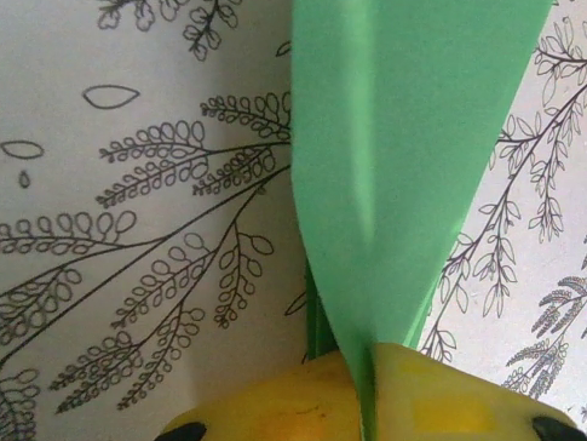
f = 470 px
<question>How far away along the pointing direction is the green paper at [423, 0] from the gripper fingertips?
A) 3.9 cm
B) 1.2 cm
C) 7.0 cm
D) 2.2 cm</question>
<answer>D) 2.2 cm</answer>
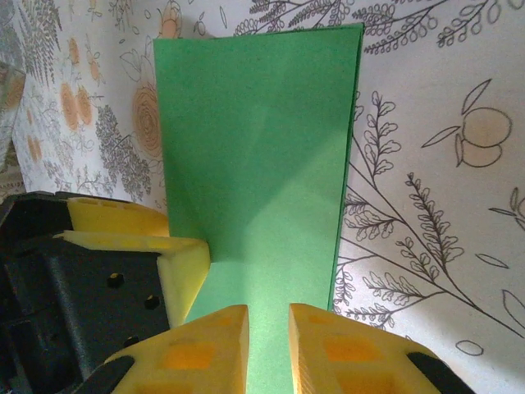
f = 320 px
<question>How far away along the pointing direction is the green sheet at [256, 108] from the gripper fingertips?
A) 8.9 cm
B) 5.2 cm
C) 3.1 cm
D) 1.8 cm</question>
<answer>B) 5.2 cm</answer>
